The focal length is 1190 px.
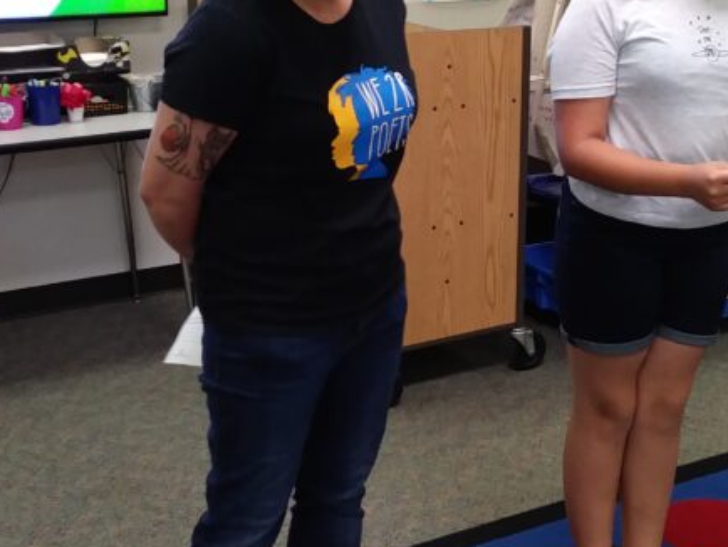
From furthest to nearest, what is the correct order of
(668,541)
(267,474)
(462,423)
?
(462,423) > (668,541) > (267,474)

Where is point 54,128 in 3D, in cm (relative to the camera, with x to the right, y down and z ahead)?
(-83, -40, 334)

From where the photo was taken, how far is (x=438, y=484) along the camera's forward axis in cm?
279

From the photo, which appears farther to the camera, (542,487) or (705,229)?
(542,487)

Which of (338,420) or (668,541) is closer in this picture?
(338,420)

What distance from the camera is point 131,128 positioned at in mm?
3297

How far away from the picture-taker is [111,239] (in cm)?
404

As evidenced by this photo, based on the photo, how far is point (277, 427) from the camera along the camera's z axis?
63.1 inches

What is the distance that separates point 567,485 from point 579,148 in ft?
2.18

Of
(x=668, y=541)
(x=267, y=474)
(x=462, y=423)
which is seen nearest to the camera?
(x=267, y=474)

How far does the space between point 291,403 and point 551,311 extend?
2.20 metres

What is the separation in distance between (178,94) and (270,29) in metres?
0.13

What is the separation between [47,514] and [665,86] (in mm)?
1702

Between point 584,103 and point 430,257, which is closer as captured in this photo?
point 584,103

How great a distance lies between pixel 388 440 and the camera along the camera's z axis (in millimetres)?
3024

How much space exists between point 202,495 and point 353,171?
4.76 feet

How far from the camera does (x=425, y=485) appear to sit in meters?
2.79

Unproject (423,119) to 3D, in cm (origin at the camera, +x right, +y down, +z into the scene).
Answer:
(15, -39, 304)

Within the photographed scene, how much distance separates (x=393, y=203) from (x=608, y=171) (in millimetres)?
344

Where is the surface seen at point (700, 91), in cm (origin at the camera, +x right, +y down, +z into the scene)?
(53, -29, 182)

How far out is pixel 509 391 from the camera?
328cm

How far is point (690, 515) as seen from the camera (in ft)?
8.52

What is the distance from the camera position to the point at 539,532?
256cm
